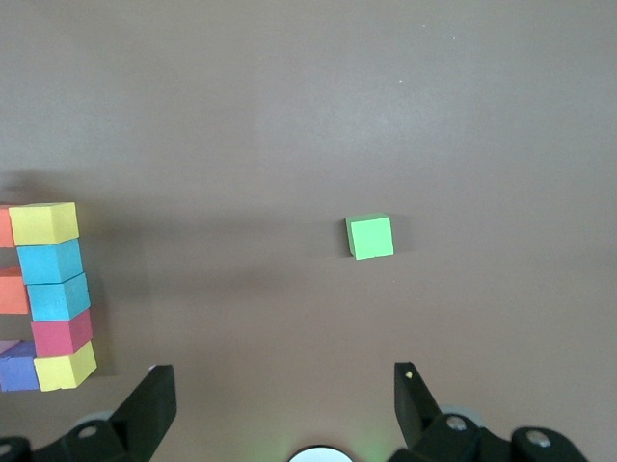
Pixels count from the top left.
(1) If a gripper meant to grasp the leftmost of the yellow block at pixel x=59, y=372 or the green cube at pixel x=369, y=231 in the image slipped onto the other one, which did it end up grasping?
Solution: the green cube
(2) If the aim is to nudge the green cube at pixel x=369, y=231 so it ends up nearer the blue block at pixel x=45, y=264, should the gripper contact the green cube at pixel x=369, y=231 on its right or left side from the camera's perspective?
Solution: right
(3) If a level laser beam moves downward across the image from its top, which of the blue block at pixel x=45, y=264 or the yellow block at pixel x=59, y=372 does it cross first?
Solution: the blue block
